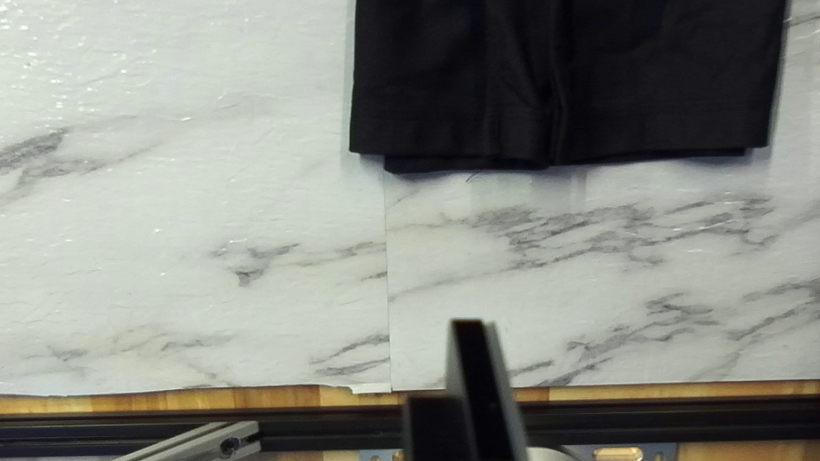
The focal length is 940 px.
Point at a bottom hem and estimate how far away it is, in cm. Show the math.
Position in the image: (566, 149)
Edge pixels: (350, 144), (767, 137)
Span in pixels = sqrt((767 - 350)^2 + (144 - 137)^2) = 417 px
Real span ≈ 21.0 cm
Depth = focal length * real span / span in pixels = 940 * 21.0 / 417 = 47.3 cm
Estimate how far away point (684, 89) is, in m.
0.469
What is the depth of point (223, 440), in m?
0.525
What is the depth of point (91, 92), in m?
0.491
